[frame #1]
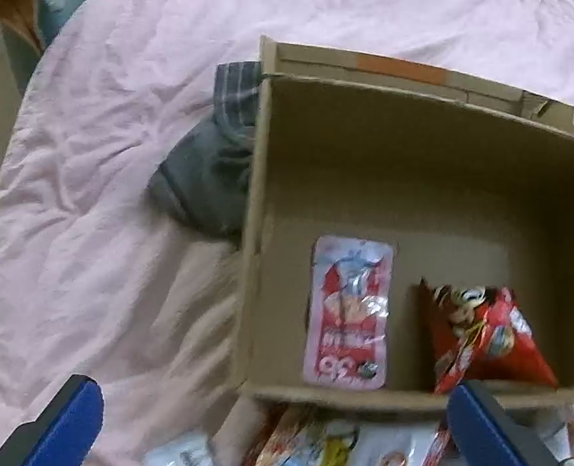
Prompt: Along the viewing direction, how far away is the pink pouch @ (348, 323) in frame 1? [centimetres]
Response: The pink pouch @ (348, 323) in frame 1 sits about 28.1 cm away.

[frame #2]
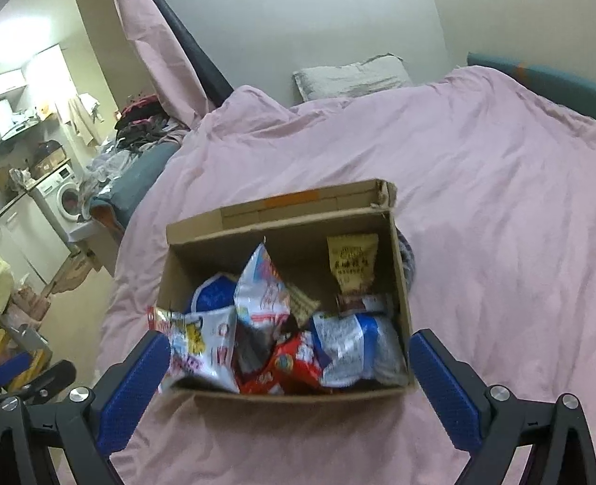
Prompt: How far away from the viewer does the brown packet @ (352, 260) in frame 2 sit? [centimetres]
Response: Close to 32.3 cm.

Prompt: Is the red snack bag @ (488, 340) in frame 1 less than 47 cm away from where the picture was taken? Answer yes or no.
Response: Yes.

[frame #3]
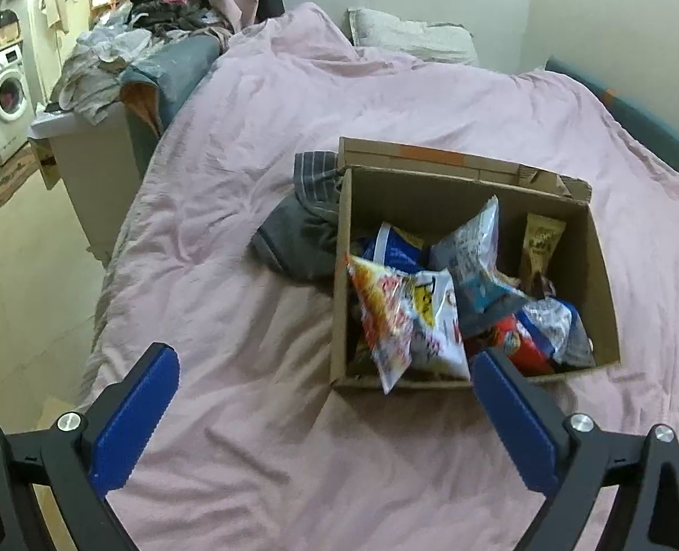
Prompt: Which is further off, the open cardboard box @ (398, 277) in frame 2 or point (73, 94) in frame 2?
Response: It's point (73, 94) in frame 2.

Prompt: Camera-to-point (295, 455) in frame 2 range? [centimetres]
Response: Depth: 24.2 cm.

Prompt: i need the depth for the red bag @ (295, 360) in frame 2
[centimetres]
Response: I'd estimate 26.6 cm.

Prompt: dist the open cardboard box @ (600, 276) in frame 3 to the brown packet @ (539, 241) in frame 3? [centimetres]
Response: Looks like 8.1 cm.

